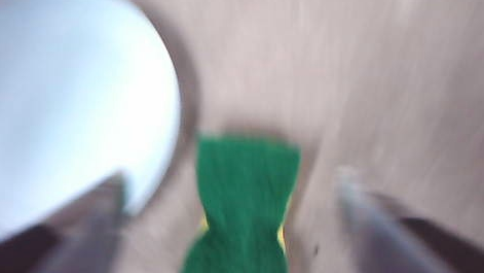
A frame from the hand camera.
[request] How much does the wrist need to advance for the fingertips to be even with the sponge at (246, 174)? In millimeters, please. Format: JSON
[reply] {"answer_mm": 128}
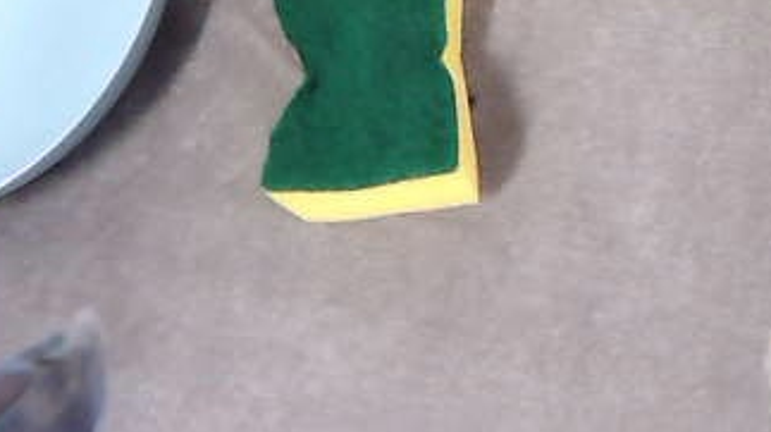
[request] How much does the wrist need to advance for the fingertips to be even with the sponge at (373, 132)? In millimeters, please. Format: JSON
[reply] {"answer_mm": 198}
